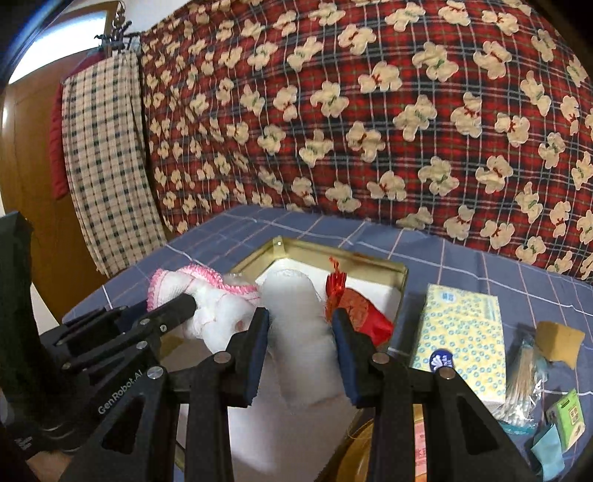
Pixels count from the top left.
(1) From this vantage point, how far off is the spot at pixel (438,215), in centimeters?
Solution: Around 36.9cm.
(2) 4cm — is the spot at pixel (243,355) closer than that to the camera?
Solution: No.
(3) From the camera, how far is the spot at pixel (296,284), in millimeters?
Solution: Estimated at 127mm.
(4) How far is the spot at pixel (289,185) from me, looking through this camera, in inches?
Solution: It's 20.3in away.
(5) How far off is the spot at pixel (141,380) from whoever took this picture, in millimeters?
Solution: I'd estimate 57mm.
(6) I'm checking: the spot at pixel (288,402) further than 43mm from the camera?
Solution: Yes.
